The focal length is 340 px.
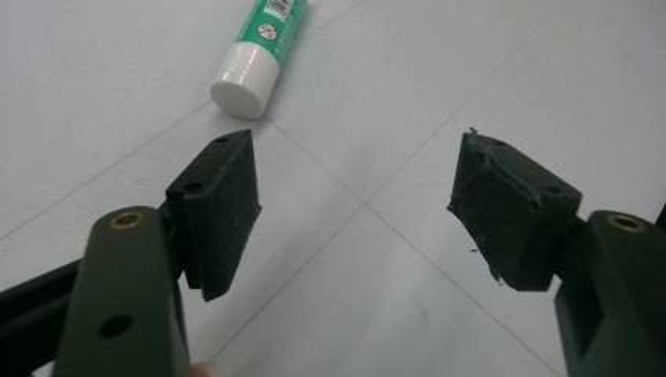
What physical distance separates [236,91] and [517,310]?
153mm

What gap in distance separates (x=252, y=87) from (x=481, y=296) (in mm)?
134

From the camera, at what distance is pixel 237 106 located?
0.160 meters

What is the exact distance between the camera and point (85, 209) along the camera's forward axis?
0.143 metres

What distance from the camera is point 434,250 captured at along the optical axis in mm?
150

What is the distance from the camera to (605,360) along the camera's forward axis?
0.056 metres

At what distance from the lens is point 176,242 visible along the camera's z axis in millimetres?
78

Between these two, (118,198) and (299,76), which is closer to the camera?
(118,198)

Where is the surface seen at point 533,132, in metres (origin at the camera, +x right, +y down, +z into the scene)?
(0.108, -0.030, 0.183)

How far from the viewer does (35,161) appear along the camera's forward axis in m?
0.150

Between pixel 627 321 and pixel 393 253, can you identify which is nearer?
pixel 627 321

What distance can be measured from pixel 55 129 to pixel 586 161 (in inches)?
10.36

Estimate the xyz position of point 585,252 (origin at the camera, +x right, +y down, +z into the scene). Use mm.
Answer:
(52, 13, 70)

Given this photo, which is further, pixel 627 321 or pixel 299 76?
pixel 299 76

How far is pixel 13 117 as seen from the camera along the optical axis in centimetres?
15.8

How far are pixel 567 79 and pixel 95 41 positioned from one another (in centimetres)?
26.9

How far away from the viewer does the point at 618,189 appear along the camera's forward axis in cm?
17.2
